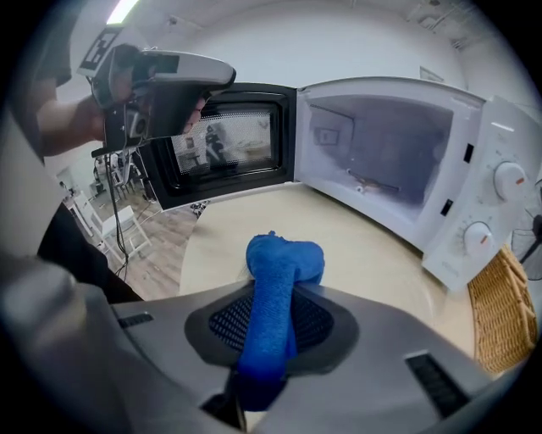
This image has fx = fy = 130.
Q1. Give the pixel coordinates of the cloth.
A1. (279, 271)

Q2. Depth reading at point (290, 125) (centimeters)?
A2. 26.0 cm

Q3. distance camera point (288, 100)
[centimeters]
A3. 22.4 cm

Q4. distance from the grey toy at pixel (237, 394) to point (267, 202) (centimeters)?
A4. Not in frame

